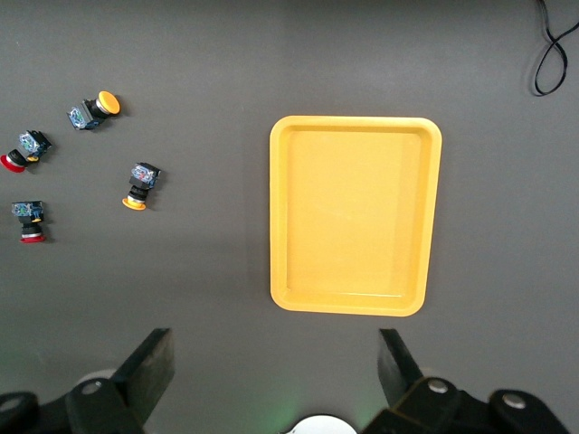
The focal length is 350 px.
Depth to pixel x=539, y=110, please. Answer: around 0.533 metres
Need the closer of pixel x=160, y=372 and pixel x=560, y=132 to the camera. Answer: pixel x=160, y=372
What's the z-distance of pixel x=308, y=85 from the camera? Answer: around 0.559 metres
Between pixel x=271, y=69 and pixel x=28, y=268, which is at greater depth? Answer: pixel x=28, y=268
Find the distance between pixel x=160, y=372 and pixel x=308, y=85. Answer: around 0.508 metres
